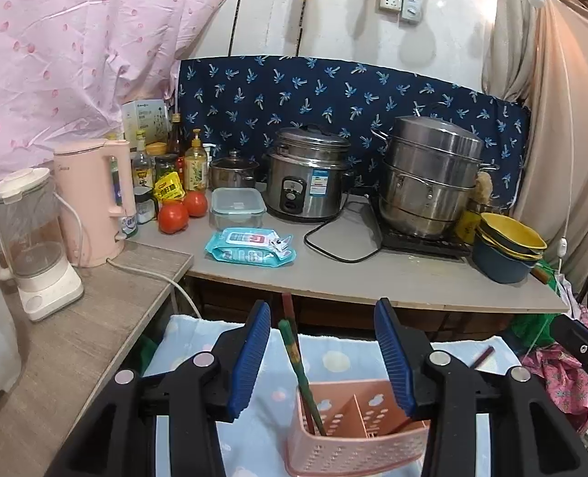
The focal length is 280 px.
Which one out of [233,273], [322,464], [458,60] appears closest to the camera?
[322,464]

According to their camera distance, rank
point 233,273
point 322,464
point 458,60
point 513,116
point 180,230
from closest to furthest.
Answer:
1. point 322,464
2. point 233,273
3. point 180,230
4. point 513,116
5. point 458,60

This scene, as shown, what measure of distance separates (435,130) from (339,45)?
607 millimetres

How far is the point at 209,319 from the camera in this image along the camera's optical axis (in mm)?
779

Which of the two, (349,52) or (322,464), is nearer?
(322,464)

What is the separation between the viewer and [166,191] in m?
0.821

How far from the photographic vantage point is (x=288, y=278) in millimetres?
593

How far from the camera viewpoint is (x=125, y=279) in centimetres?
47.1

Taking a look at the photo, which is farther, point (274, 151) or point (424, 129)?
point (274, 151)

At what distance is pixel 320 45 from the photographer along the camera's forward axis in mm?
918

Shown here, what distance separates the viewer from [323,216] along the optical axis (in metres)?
0.848

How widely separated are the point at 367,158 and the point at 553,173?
2.611 feet

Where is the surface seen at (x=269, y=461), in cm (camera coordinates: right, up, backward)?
(-3.7, -27.2, -26.4)

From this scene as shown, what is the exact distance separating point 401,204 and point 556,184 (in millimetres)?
756

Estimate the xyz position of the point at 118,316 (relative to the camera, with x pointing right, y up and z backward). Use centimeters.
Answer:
(-29.2, -12.9, -38.7)

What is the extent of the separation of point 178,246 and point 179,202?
13.8 cm

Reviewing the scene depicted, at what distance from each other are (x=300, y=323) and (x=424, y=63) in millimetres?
1078

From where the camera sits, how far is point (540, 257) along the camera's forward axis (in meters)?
0.570

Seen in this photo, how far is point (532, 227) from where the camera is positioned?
2.811 feet

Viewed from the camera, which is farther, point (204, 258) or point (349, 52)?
point (349, 52)

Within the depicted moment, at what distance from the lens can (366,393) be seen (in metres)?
0.253

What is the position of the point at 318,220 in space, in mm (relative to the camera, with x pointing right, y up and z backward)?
(73, 54, -844)

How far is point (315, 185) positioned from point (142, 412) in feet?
2.464
